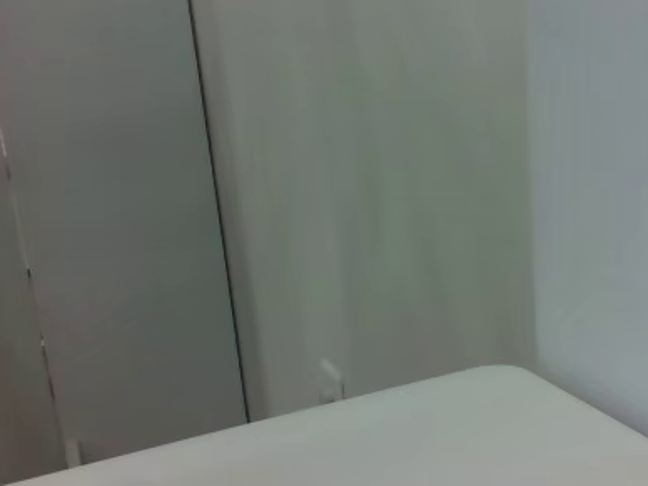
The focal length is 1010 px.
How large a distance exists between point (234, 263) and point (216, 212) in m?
0.110

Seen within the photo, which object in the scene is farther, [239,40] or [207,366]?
[207,366]

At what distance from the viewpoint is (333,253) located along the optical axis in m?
1.499

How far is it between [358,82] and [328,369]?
0.513 m

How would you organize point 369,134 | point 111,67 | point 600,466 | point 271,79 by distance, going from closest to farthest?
point 600,466
point 369,134
point 271,79
point 111,67

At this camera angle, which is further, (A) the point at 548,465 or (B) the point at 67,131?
(B) the point at 67,131

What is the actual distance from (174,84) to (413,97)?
2.885 feet

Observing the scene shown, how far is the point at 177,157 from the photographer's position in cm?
198.7

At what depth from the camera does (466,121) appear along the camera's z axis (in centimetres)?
106.0

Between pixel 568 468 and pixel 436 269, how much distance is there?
0.587 meters

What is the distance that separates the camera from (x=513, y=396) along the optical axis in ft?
2.385

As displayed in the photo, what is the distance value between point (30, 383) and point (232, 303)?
0.416m

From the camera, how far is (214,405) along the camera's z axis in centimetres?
213.9

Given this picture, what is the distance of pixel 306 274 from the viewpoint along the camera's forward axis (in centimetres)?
163.2

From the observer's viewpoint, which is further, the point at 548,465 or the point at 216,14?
the point at 216,14

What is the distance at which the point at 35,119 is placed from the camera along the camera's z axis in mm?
1884

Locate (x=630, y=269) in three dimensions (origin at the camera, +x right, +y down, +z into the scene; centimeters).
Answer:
(20.1, 1.7, 65.1)

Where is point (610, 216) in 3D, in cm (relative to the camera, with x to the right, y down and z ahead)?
(19.1, -1.8, 66.3)

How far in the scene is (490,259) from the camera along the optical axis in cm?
106.7

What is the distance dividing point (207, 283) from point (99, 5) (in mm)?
573

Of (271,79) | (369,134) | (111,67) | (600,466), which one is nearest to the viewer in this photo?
(600,466)

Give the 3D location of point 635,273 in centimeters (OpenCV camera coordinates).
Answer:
(20.3, 2.0, 64.8)

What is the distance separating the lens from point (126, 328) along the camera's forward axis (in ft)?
6.725
